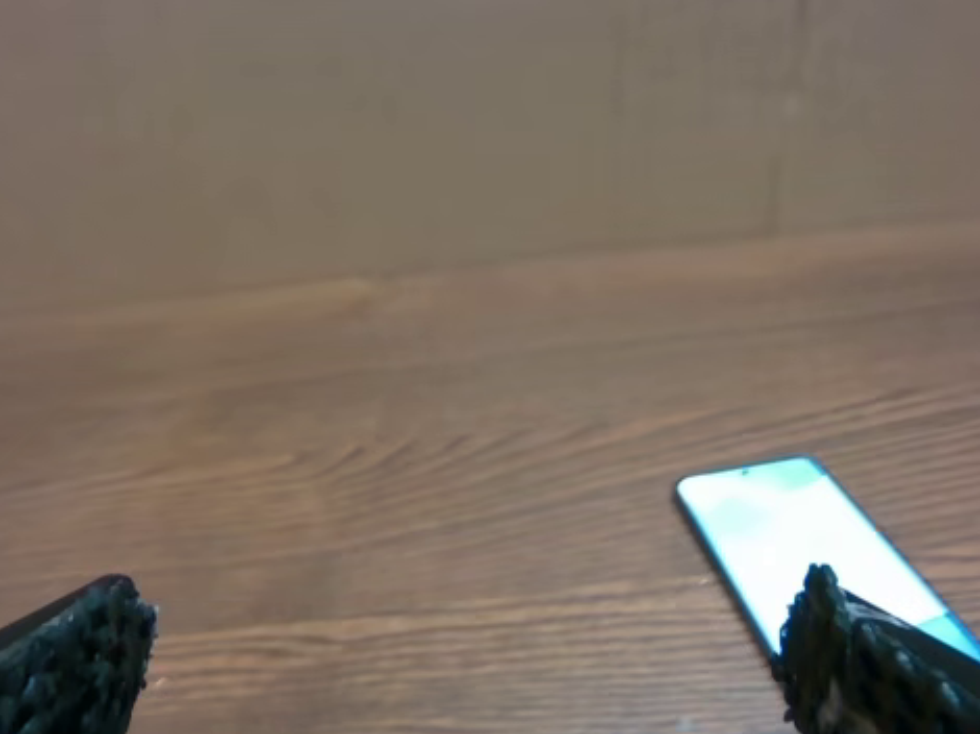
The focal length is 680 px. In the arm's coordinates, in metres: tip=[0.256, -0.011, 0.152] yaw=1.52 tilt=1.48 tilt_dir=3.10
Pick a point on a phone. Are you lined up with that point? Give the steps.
Phone: at (774, 516)
Where the gripper would land if lowered straight down: below the image
Offset right in the image ≈ 0.129 m
Offset up in the image ≈ 0.171 m
Image right, in the arm's axes = (cos(yaw), sin(yaw)) = (cos(1.52), sin(1.52)) = (0.051, 0.999)
Image up, in the arm's axes = (-sin(yaw), cos(yaw)) = (-0.999, 0.051)
Move = offset right · image right + offset up · image up = 0.129 · (0.051, 0.999) + 0.171 · (-0.999, 0.051) = (-0.164, 0.138) m
Goal = tip + move = (0.256, -0.011) + (-0.164, 0.138) = (0.092, 0.127) m
Length of the move = √((-0.164)² + 0.138²) = 0.214 m
Lined up (within 0.02 m)? 0.214 ≥ 0.02, so no
